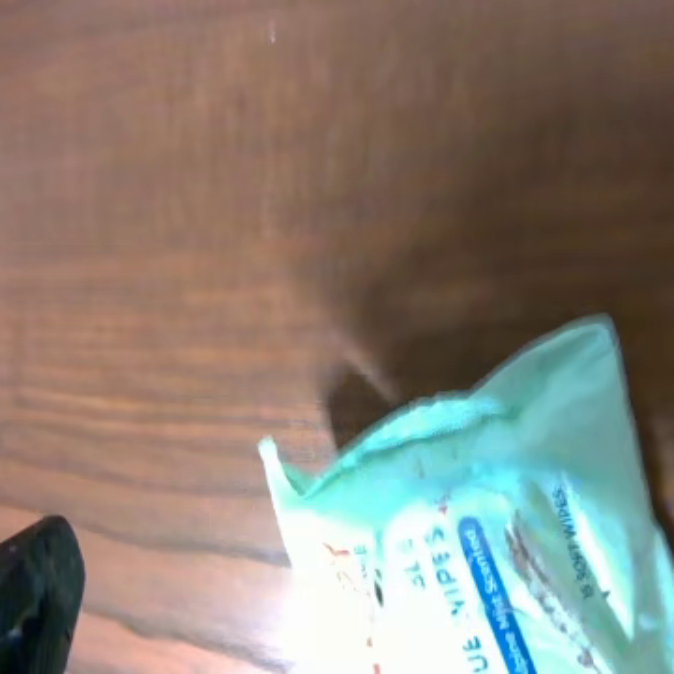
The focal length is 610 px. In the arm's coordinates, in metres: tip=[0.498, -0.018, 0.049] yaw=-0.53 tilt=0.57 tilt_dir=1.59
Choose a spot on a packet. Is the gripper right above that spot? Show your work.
Packet: at (474, 536)
Spot straight below the gripper: (404, 522)
Gap right in the picture ≈ 0.014 m
Gap up in the picture ≈ -0.001 m
Picture right, in the arm's axes = (cos(yaw), sin(yaw)) = (cos(-0.53), sin(-0.53)) = (0.863, -0.506)
Picture up, in the arm's axes = (-sin(yaw), cos(yaw)) = (0.506, 0.863)
Move = gap right * picture right + gap up * picture up = 0.014 * (0.863, -0.506) + (-0.001) * (0.506, 0.863) = (0.012, -0.008) m
New position = tip + move = (0.498, -0.018) + (0.012, -0.008) = (0.510, -0.026) m
Distance to move = sqrt(0.012^2 + (-0.008)^2) = 0.014 m
Lined up (within 0.02 m)? 0.014 < 0.02, so yes
